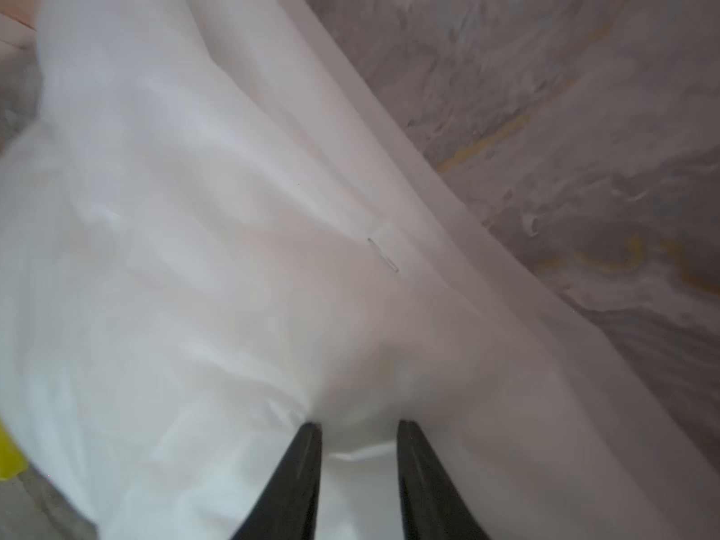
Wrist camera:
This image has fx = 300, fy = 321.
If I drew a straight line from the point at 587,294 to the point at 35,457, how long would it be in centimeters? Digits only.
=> 21.6
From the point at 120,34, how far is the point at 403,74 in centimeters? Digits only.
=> 9.8
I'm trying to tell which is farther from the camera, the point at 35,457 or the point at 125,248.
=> point at 35,457
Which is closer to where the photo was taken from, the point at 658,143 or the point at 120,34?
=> point at 658,143
